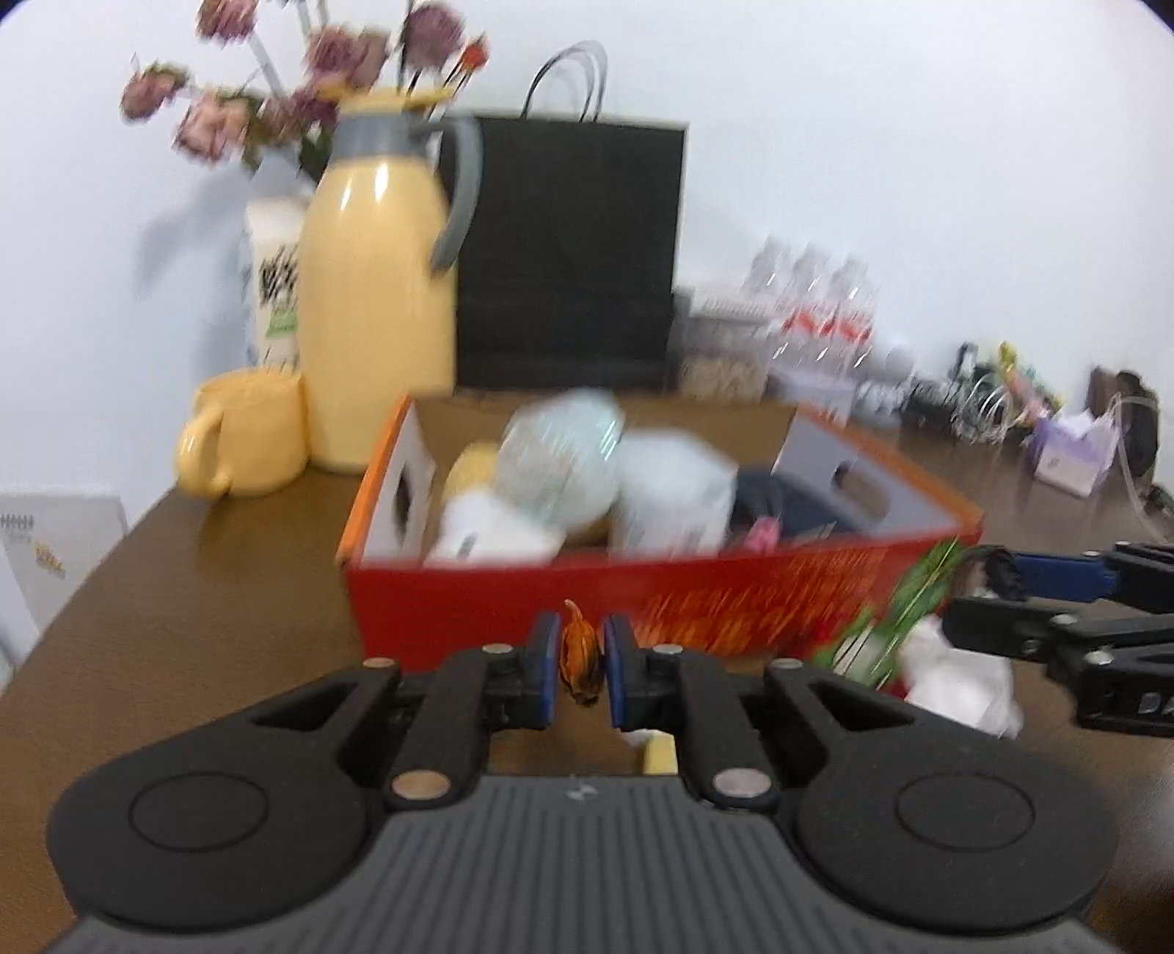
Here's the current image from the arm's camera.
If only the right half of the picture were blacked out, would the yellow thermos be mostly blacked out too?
no
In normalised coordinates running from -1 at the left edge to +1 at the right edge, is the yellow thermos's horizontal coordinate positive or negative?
negative
